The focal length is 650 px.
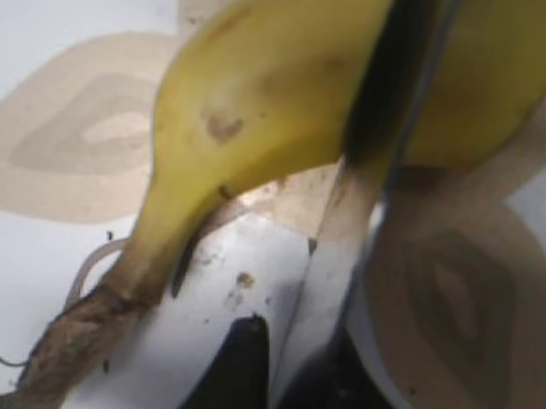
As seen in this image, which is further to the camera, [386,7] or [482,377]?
[482,377]

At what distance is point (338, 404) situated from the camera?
0.09 m

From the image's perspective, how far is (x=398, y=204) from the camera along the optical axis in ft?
0.40

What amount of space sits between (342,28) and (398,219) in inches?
1.73

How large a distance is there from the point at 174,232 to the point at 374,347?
1.84 inches

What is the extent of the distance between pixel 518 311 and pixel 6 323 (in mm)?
101

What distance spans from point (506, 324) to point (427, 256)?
0.02 meters

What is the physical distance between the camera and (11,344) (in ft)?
0.44

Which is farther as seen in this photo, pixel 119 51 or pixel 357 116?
pixel 119 51

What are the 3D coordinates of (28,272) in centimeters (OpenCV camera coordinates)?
(-4.9, 1.4, 13.1)

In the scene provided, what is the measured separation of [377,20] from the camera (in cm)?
9.2

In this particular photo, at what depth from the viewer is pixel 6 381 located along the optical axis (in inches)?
5.30

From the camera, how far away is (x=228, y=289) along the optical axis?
0.13 m

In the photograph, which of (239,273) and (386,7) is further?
(239,273)

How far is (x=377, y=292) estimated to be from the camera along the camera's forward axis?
12.6 centimetres

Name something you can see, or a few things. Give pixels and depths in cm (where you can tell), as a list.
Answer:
- banana (270, 99): 9.7 cm
- blade (323, 260)

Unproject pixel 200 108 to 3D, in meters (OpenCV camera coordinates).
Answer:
(-0.011, -0.014, 0.098)

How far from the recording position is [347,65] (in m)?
0.09
